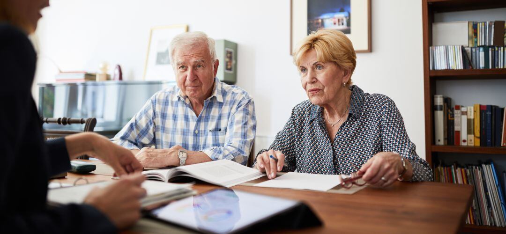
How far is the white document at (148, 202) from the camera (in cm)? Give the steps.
Endpoints: (47, 194), (194, 194)
True size ≈ 30.9 cm
Size in pixels = 194 − 47 = 147 px
Focal length ≈ 380 px
Depth = focal length × true size ÷ size in pixels = 380 × 30.9 ÷ 147 = 79.9 cm
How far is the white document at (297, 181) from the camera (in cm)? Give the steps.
Endpoints: (253, 185), (340, 179)
True size ≈ 26.1 cm
Size in pixels = √((340 − 253)² + (185 − 179)²) = 87 px
Depth = focal length × true size ÷ size in pixels = 380 × 26.1 ÷ 87 = 114.0 cm
